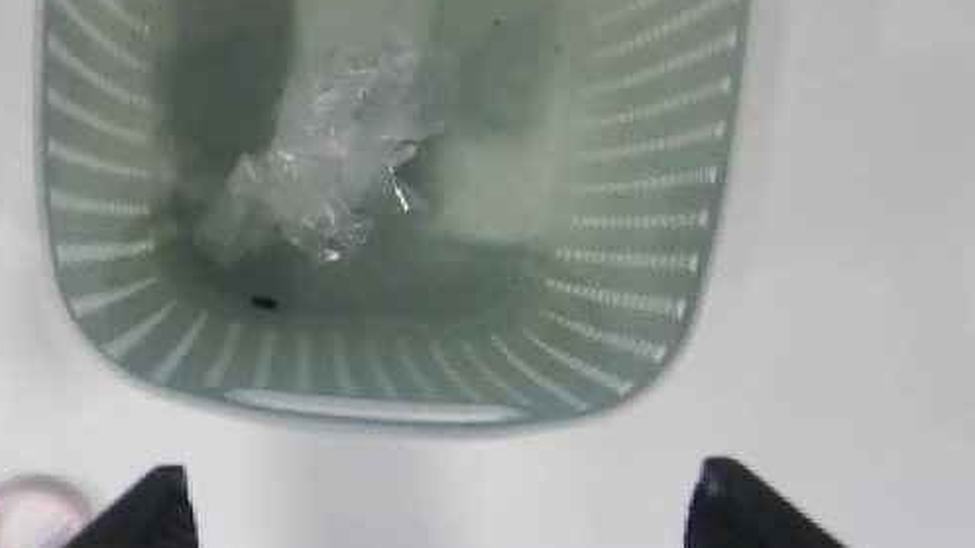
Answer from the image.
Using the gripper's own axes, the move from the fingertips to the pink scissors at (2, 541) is 12.4 cm to the left, 11.0 cm down and 12.9 cm forward.
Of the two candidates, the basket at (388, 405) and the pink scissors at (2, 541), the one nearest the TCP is the basket.
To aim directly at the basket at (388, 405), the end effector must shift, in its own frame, down.
